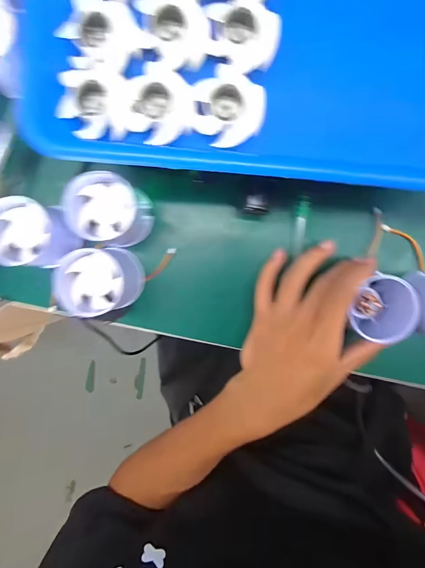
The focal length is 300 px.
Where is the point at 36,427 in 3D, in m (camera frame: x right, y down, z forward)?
(-1.010, 0.823, 1.770)

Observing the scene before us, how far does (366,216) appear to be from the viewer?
26.3 centimetres

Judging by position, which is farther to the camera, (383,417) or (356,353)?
(383,417)

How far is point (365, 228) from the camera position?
0.866 ft

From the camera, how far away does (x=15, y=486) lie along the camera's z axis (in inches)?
70.67

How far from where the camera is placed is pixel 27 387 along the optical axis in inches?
65.76

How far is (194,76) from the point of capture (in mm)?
192

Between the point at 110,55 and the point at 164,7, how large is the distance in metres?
0.04

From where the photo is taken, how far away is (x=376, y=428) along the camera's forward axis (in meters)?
0.41

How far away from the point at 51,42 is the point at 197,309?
0.24 m

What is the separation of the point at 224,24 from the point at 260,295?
0.629ft

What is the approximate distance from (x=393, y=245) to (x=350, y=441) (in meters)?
0.28

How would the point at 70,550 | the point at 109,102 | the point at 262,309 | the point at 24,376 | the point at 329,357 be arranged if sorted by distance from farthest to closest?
1. the point at 24,376
2. the point at 70,550
3. the point at 262,309
4. the point at 329,357
5. the point at 109,102

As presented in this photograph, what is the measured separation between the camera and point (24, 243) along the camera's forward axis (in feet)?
0.82

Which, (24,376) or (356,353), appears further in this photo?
(24,376)

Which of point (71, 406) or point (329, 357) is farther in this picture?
point (71, 406)

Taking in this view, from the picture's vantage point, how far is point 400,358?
0.36 m

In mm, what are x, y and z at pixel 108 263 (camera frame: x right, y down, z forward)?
(-82, -16, 238)

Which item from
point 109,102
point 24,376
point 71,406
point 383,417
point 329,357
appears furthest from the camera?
point 71,406

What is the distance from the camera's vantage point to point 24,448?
5.595 feet

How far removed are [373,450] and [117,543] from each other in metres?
0.33

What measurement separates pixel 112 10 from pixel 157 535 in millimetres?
448

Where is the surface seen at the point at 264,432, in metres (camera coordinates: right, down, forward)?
(0.044, 0.126, 0.260)
